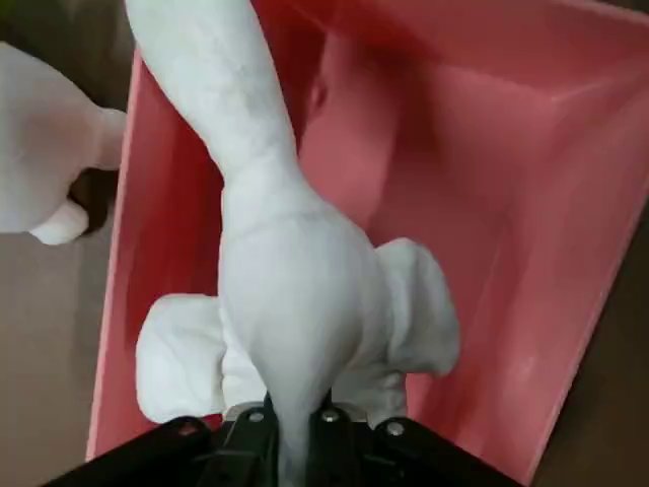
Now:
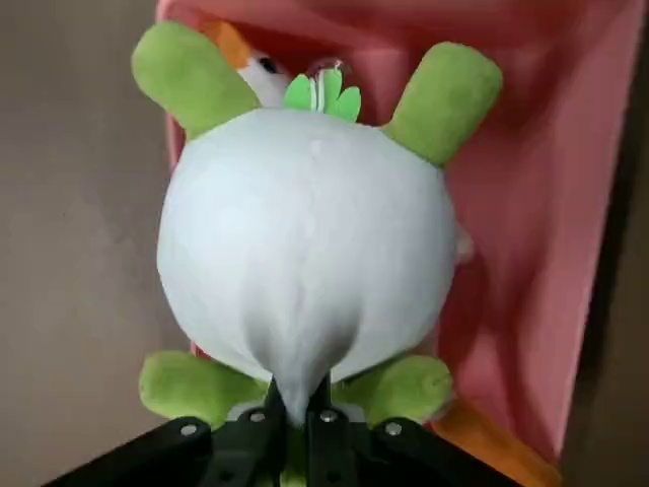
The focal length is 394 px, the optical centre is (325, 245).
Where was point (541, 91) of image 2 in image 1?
[559, 139]
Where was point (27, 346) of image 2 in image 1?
out of view
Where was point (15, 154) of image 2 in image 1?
out of view
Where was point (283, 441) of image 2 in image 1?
on the gripper
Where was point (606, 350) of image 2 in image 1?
[561, 427]
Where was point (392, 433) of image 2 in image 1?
on the gripper
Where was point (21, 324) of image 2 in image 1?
out of view
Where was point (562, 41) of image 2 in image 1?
[595, 89]
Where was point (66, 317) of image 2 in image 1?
out of view
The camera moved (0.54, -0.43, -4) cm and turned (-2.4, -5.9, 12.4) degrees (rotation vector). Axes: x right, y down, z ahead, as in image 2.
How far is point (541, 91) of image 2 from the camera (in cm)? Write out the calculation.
In image 1: (559, 139)
Lens distortion: small
Corrected for the turn = (559, 139) rotated by (2.4, 5.9, -12.4) degrees = (588, 57)
Shift in x = 588 - 541 = 47 px
Pixels from centre = 588 - 325 = 263 px
Depth = (focal length * move right - pixels from centre * move ahead) / shift = (394 * 0.54 - 263 * (-4)) / 47 = (212.76 - (-1052)) / 47 = 1264.76 / 47 = 26.9 cm
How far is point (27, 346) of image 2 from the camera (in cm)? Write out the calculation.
In image 1: out of view, so can't triangulate
Depth ≈ 37.3 cm
